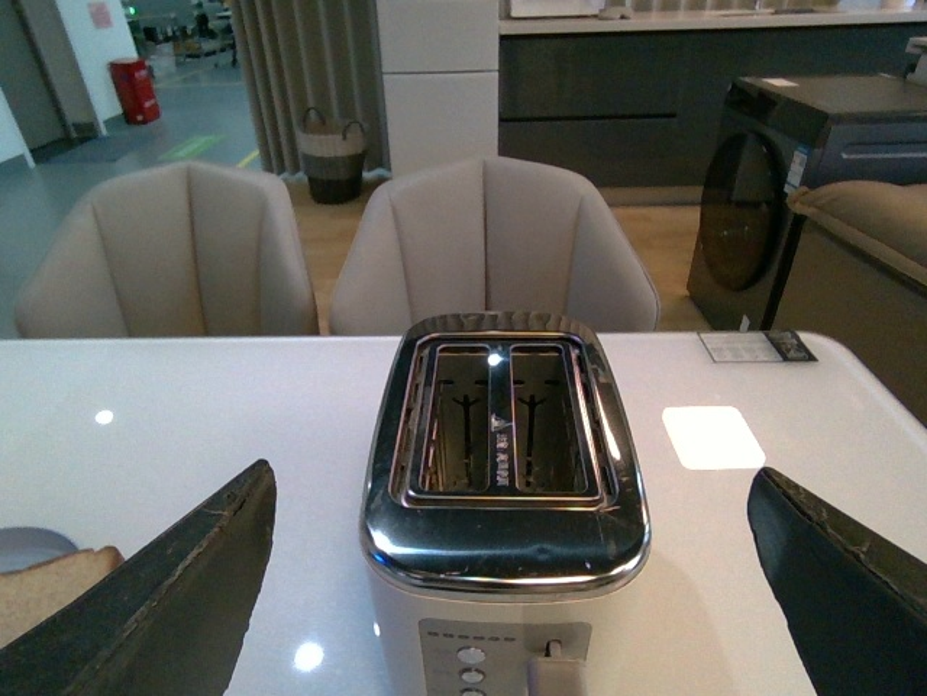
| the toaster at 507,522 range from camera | 28 cm |
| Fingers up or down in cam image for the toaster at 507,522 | Down |
